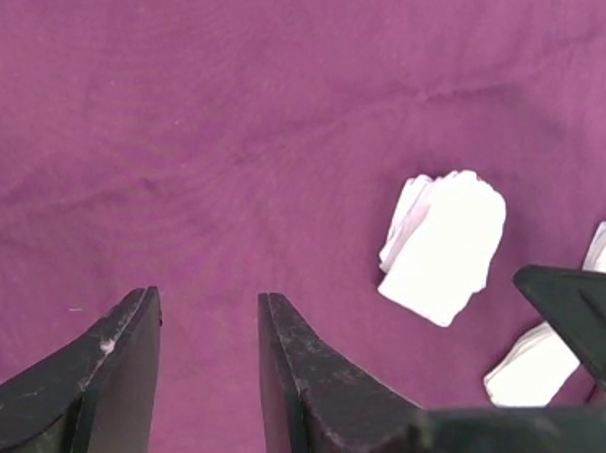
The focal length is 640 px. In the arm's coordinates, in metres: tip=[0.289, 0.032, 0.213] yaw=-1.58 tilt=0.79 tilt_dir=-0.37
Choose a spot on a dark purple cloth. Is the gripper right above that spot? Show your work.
Dark purple cloth: pixel (109, 65)
Going straight down, the gripper lands at: (95, 208)
Offset right in the image ≈ 0.010 m
Offset up in the image ≈ 0.073 m
Image right, in the arm's axes = (cos(yaw), sin(yaw)) = (cos(-1.58), sin(-1.58)) = (-0.009, -1.000)
Image up, in the arm's axes = (-sin(yaw), cos(yaw)) = (1.000, -0.009)
Move = offset right * image right + offset up * image up = 0.010 * (-0.009, -1.000) + 0.073 * (1.000, -0.009) = (0.073, -0.011) m
Target = tip + move = (0.289, 0.032) + (0.073, -0.011) = (0.362, 0.021) m
Distance to move = sqrt(0.073^2 + (-0.011)^2) = 0.074 m
Lined up (within 0.02 m)? 0.074 >= 0.02, so no
